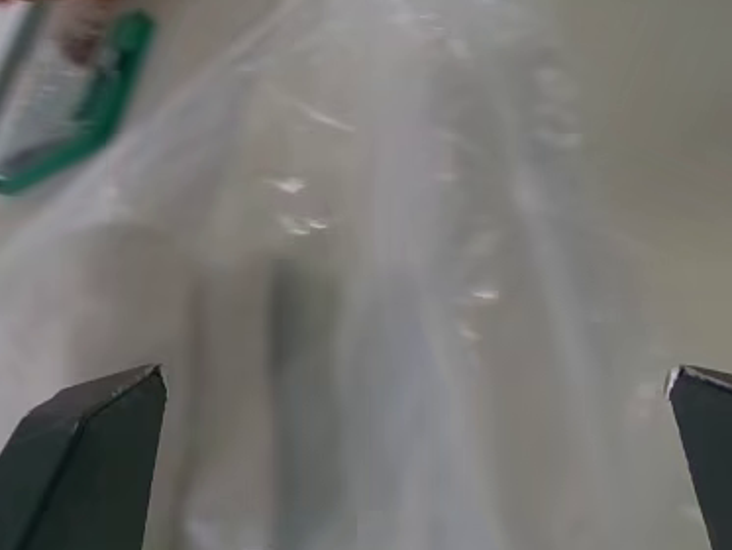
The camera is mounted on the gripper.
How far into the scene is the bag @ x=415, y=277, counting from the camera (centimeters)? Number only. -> 20.9
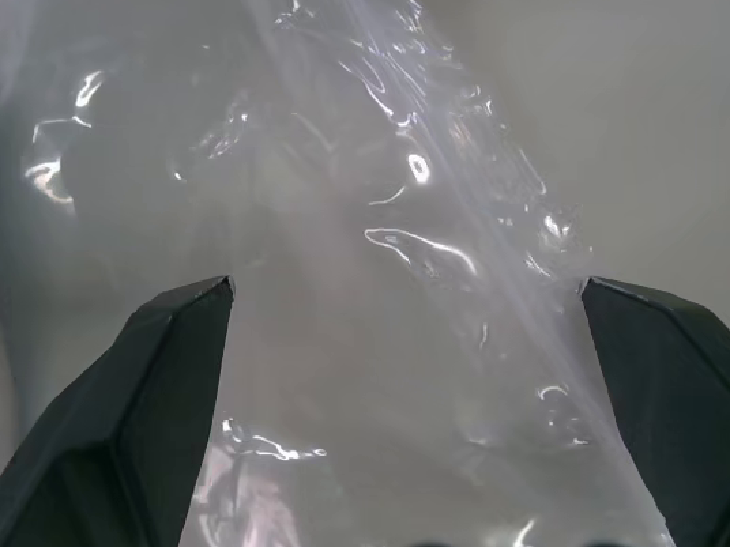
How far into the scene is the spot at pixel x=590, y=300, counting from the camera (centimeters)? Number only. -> 9.6
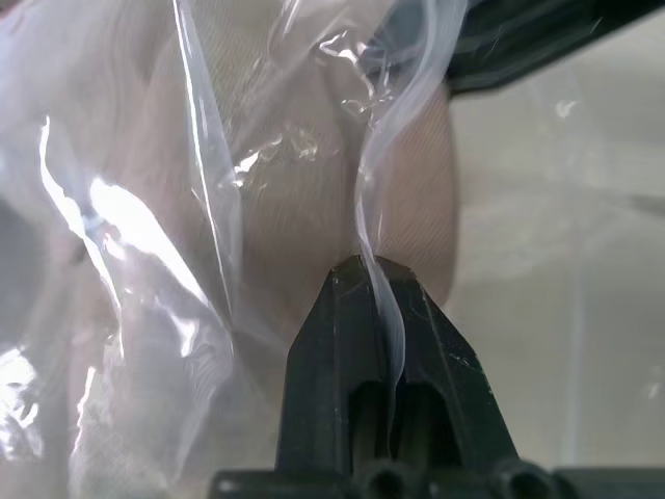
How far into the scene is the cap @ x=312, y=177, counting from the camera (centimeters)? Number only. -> 9.5
